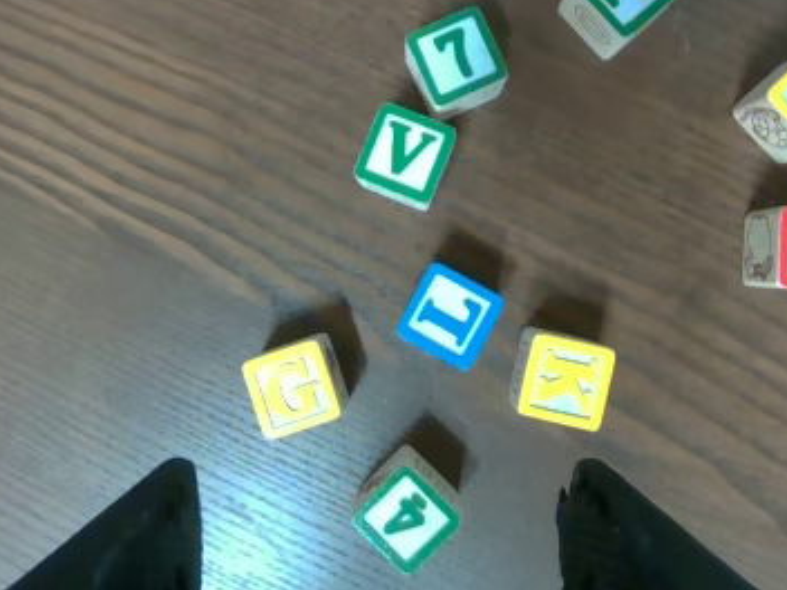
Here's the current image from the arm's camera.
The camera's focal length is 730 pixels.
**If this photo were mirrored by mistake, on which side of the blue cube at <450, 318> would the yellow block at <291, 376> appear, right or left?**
right

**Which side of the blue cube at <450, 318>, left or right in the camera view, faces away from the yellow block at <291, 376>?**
right

